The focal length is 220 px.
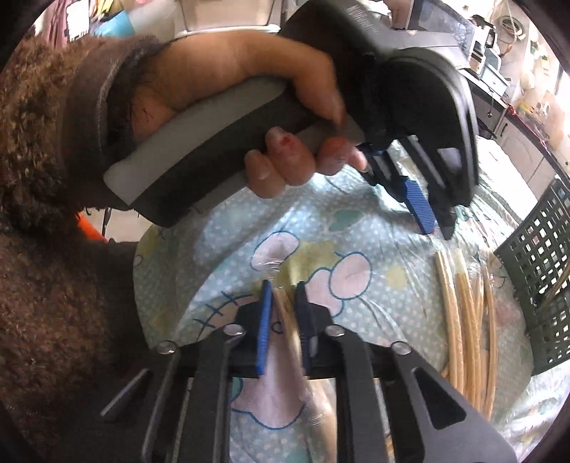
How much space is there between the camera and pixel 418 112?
67 mm

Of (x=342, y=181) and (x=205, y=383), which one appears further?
(x=342, y=181)

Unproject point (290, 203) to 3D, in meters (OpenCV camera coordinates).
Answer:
(0.006, -0.026, 0.183)

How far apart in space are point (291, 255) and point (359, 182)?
9.9 centimetres

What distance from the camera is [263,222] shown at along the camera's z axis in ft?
0.563

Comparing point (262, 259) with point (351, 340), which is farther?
point (262, 259)

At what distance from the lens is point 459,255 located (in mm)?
145

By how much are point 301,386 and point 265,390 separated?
2.0cm

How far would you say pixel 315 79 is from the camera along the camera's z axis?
0.063m

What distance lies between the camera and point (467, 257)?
5.63 inches

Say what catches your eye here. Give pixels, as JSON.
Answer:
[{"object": "basket", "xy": [542, 278]}]

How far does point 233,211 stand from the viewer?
18.0cm

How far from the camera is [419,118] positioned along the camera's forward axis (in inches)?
2.72

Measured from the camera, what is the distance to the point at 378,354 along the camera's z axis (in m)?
0.069

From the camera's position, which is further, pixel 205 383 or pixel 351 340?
pixel 351 340

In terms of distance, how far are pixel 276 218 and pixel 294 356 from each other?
0.104 meters

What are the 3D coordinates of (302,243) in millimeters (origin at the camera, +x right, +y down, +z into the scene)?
(14, 6, 159)
